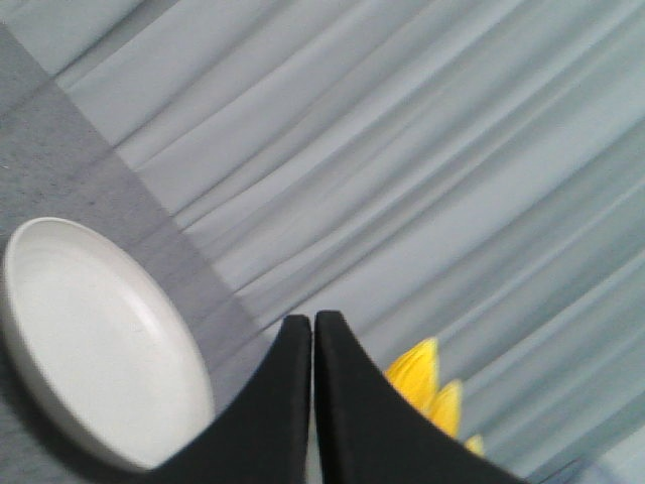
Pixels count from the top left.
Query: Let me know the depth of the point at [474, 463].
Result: Approximately 6.3 centimeters
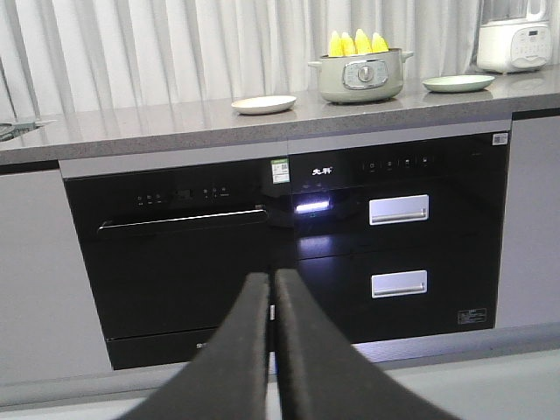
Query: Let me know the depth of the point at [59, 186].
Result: Approximately 112.4 centimeters
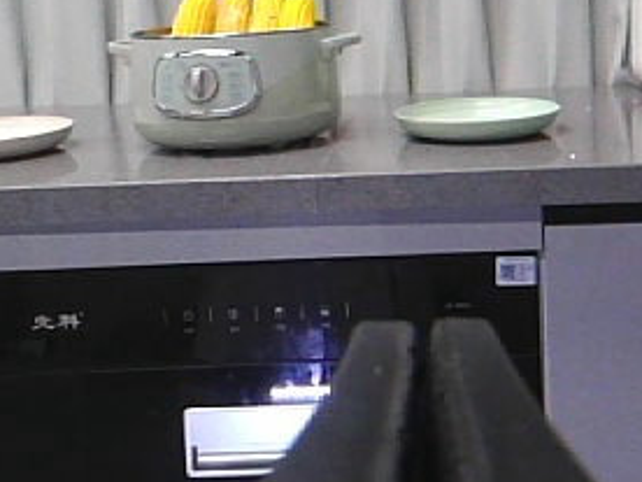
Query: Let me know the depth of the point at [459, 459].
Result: Approximately 9.4 centimeters
